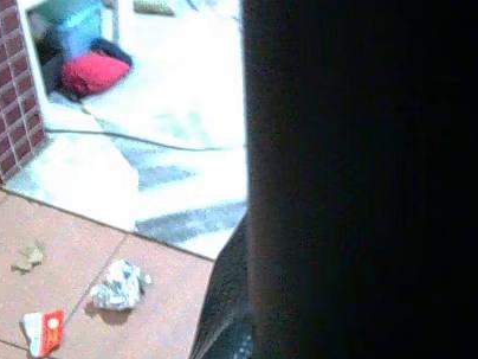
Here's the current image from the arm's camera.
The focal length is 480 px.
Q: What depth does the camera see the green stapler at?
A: I can't find the green stapler in this picture.
